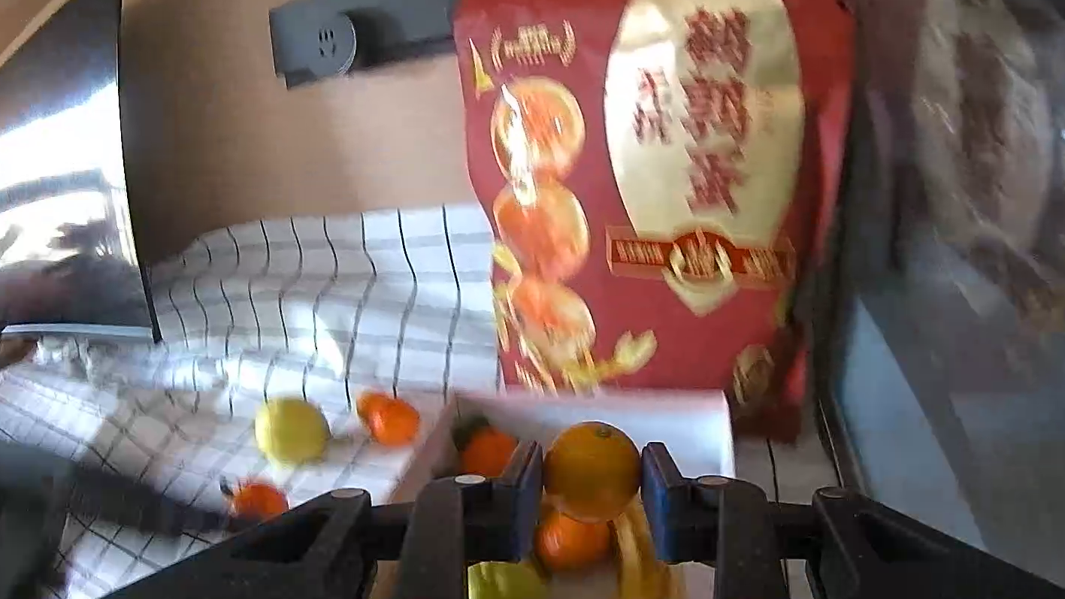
Input: How wide should I open the fingers to get around the small orange at (x=592, y=464) in inches?
Output: 0.9 inches
Input: Which is closer: the lemon at (x=291, y=431), the small orange at (x=592, y=464)?
1. the small orange 2. the lemon
Output: 1.
